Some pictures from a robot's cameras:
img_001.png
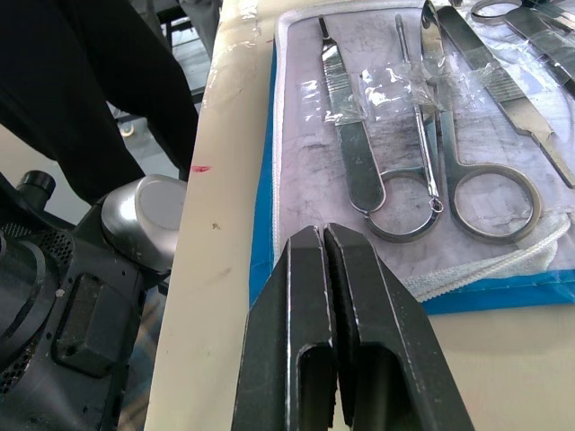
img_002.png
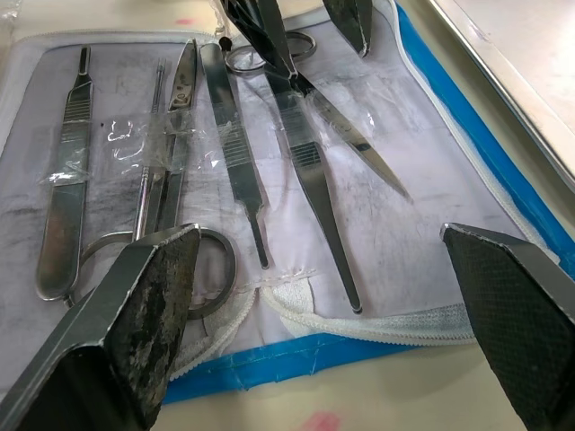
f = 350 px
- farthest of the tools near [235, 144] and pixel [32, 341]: the tools near [235, 144]
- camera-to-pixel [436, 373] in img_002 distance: 82 mm
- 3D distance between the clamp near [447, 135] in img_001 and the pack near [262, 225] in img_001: 69 mm
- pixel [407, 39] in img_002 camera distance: 156 mm
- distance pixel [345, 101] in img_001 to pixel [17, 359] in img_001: 240 mm
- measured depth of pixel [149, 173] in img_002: 117 mm
